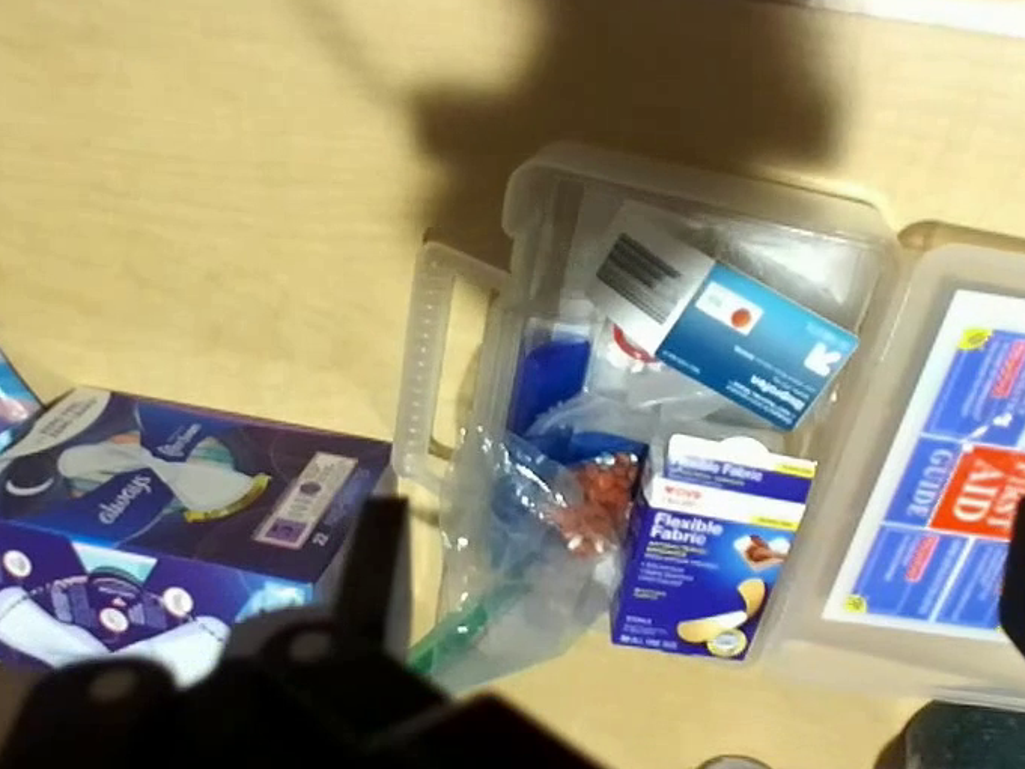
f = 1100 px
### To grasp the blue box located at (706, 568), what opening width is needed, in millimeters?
Looks like 81 mm.

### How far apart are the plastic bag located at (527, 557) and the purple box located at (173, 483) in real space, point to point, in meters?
0.187 m or so.

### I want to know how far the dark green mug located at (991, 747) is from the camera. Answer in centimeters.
The dark green mug located at (991, 747) sits about 61.2 cm away.

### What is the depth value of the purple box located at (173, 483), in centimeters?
About 57.3 cm.

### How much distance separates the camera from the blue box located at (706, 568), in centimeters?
Somewhere near 54.8 cm.

